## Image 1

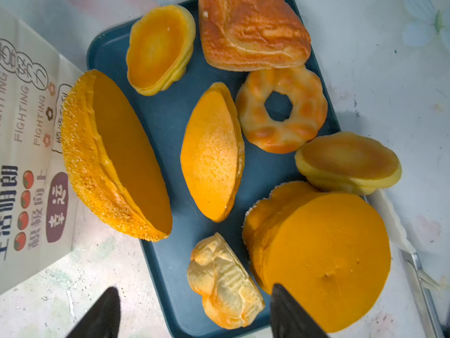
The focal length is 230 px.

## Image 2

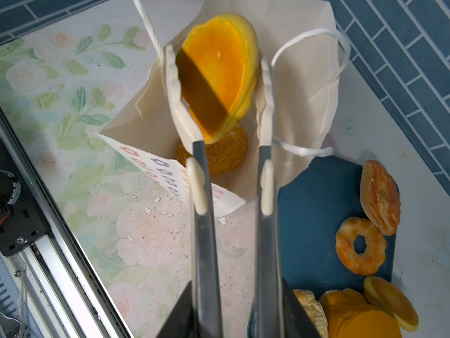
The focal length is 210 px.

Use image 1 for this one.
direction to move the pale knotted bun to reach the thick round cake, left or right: right
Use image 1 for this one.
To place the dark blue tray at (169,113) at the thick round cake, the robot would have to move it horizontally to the right in the image.
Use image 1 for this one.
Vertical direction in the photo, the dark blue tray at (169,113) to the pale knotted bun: down.
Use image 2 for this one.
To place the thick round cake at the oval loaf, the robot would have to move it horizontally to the right in the image.
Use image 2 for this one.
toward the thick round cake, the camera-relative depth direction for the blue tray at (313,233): closer
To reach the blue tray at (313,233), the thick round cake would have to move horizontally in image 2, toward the right.
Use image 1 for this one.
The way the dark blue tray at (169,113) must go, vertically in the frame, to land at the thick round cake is down.
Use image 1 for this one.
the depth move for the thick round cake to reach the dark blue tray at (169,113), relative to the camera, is farther
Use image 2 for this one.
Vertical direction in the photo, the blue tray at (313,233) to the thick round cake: up.
